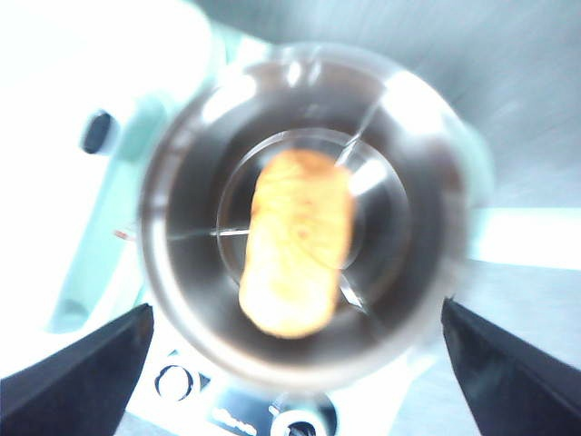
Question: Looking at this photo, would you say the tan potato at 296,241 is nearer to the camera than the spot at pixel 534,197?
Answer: yes

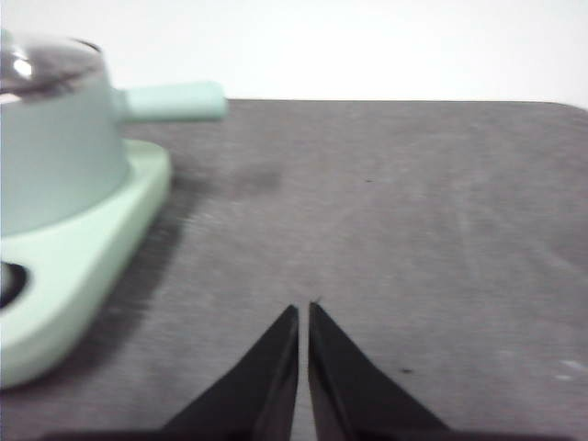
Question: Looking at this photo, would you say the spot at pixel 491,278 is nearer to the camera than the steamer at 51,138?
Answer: no

